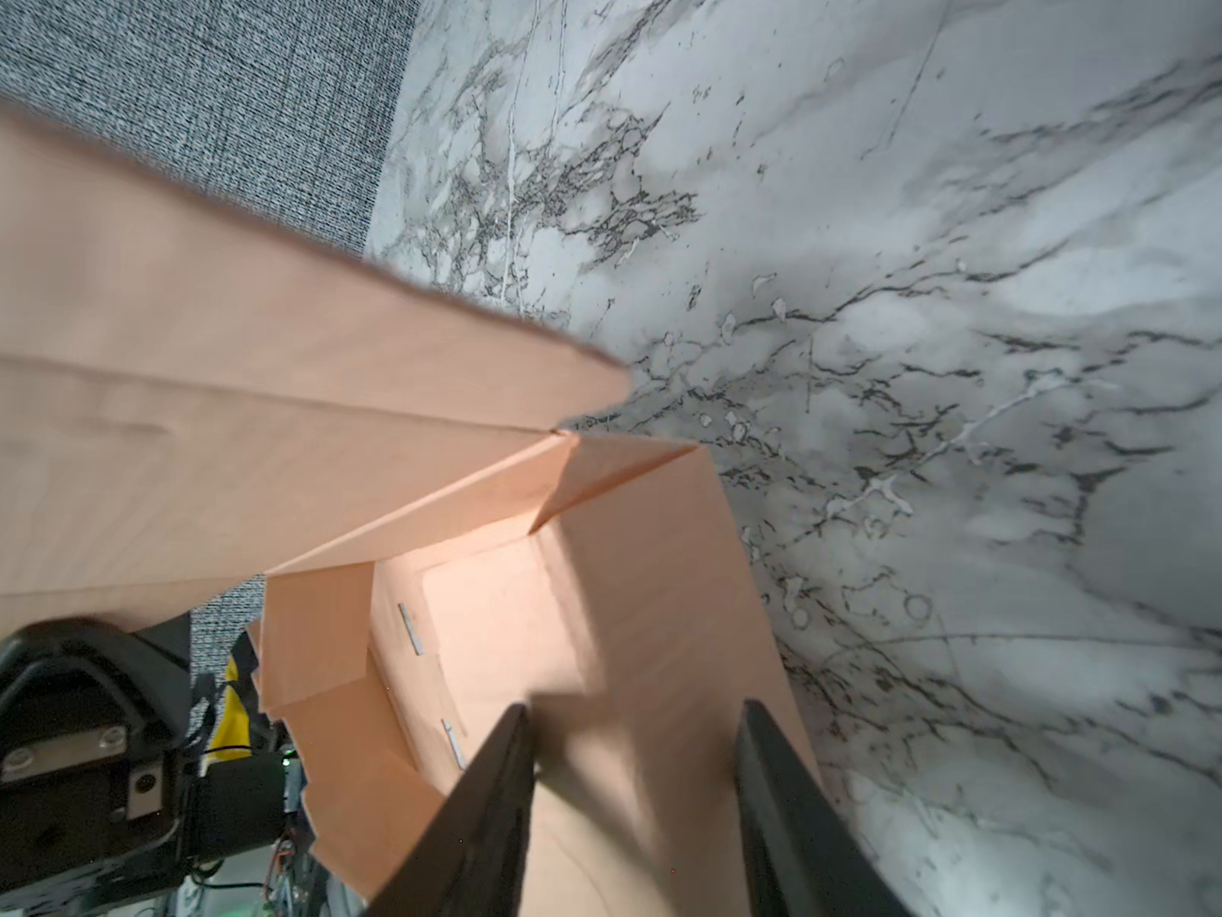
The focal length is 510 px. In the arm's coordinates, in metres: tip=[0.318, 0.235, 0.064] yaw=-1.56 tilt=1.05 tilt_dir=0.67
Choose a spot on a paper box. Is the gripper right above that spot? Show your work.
Paper box: at (208, 409)
Going straight down, the gripper lands at: (642, 738)
Gap right in the picture ≈ 0.012 m, after correcting for the viewing angle (in raw pixels, the point is left of the landing spot)
Gap up in the picture ≈ 0.038 m
Picture right, in the arm's axes = (cos(yaw), sin(yaw)) = (cos(-1.56), sin(-1.56)) = (0.011, -1.000)
Picture up, in the arm's axes = (-sin(yaw), cos(yaw)) = (1.000, 0.011)
Move = gap right × picture right + gap up × picture up = 0.012 × (0.011, -1.000) + 0.038 × (1.000, 0.011) = (0.038, -0.012) m
New position = tip + move = (0.318, 0.235) + (0.038, -0.012) = (0.356, 0.223) m
Distance to move = √(0.038² + (-0.012)²) = 0.040 m
Lined up (within 0.02 m)? 0.040 ≥ 0.02, so no
